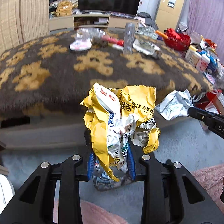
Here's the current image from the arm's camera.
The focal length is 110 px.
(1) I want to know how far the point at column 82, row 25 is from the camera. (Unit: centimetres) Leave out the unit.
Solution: 113.3
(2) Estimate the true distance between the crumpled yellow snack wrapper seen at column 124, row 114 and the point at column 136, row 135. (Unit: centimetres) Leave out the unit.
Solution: 2.9
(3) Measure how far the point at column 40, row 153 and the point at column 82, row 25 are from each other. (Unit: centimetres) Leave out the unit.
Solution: 164.3
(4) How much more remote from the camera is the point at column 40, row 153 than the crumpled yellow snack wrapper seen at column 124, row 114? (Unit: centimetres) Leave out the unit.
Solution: 33.3
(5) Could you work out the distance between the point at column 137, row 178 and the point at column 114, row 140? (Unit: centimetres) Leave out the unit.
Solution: 3.6
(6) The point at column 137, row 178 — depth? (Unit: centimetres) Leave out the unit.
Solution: 6.3
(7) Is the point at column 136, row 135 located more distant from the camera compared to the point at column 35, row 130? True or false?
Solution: False.
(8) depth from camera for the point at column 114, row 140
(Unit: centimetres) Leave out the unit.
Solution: 8.5
